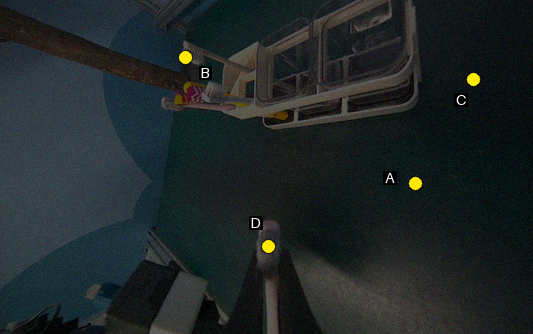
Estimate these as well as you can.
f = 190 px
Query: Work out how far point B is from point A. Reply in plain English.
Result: 281 millimeters
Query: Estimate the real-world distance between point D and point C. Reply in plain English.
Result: roughly 261 millimeters
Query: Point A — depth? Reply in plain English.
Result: That's 211 millimeters.
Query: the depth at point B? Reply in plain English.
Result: Close to 191 millimeters.
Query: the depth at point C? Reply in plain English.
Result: That's 190 millimeters.
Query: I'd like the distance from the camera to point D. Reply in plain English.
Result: About 82 millimeters.
